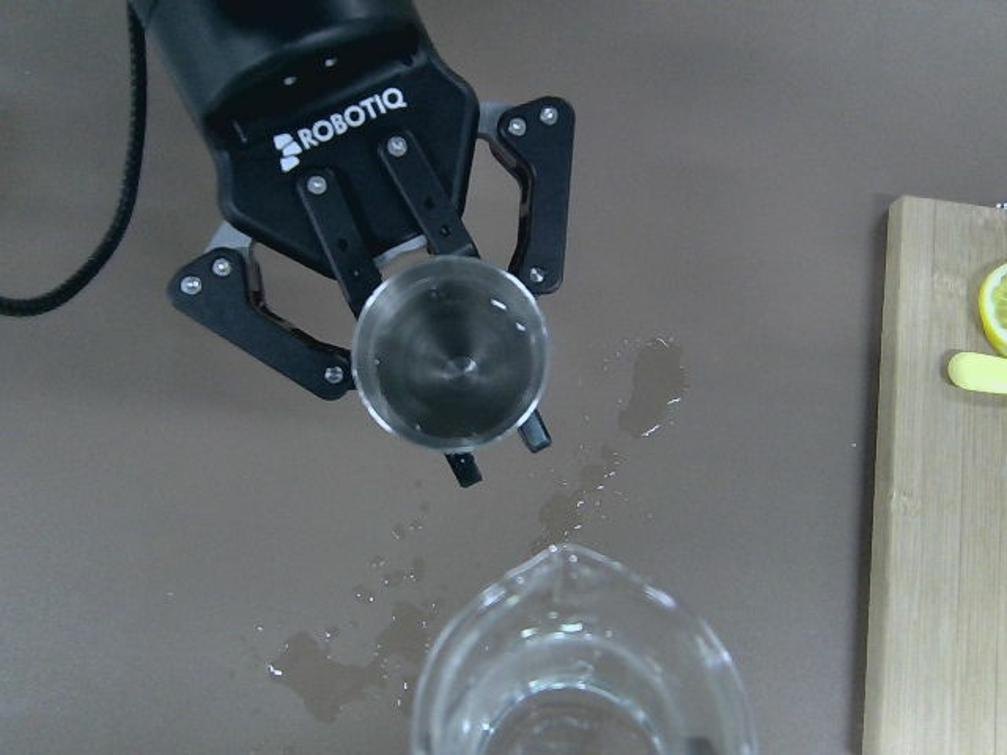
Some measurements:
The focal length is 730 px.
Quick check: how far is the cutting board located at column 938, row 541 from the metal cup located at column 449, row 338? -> 35.3 centimeters
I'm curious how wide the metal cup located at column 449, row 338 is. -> 4.7 centimeters
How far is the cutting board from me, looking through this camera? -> 40.5 centimeters
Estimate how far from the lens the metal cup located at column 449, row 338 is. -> 18.3 centimeters
